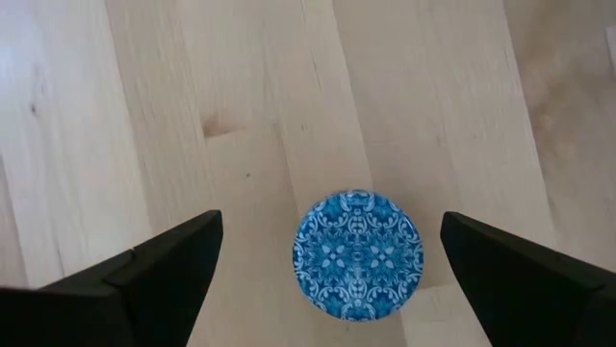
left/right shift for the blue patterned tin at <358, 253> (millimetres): right: 13
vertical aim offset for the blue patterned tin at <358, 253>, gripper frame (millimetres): down: 30
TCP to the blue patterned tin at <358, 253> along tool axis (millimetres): 28
